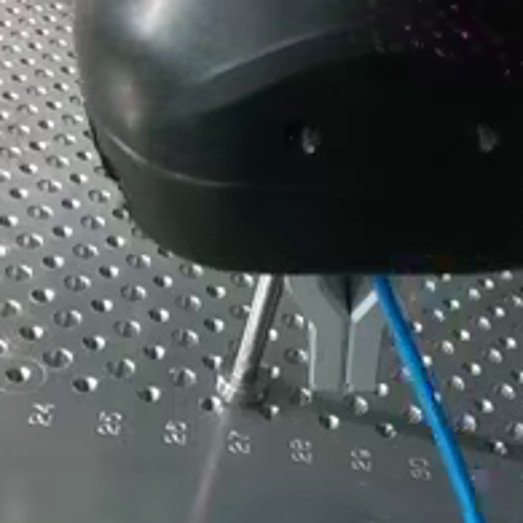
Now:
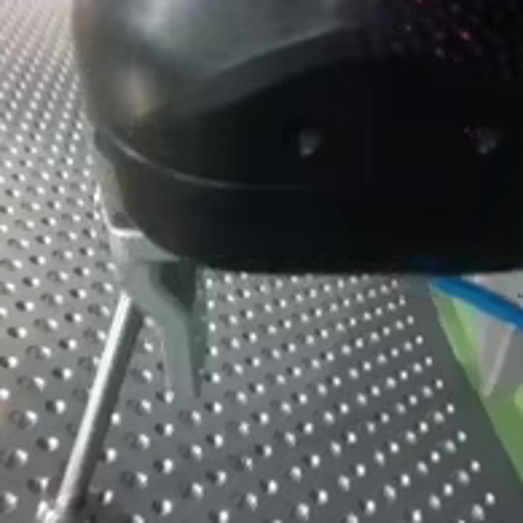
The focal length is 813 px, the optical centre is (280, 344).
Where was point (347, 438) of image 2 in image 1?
[495, 312]
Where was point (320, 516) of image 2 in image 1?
[475, 386]
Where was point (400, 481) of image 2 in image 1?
out of view
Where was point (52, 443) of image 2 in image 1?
[218, 325]
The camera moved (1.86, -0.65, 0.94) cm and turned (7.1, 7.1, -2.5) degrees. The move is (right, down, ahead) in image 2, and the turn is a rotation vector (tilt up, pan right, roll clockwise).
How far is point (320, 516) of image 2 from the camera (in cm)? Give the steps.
Same point in image 1: (475, 386)
Lens distortion: small
Without the rotation = (475, 386) rotated by (-7.1, -7.1, 2.5) degrees = (369, 493)
Shift in x = 369 − 320 = 49 px
Pixels from centre = 369 − 280 = 89 px
Depth = (focal length × move right − pixels from centre × move ahead) / shift = (813 × 1.86 − 89 × 0.94) / 49 = (1512.18 − 83.66) / 49 = 1428.52 / 49 = 29.2 cm
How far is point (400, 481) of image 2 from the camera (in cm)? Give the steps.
Same point in image 1: out of view, so can't triangulate
Estimated depth ≈ 33.4 cm
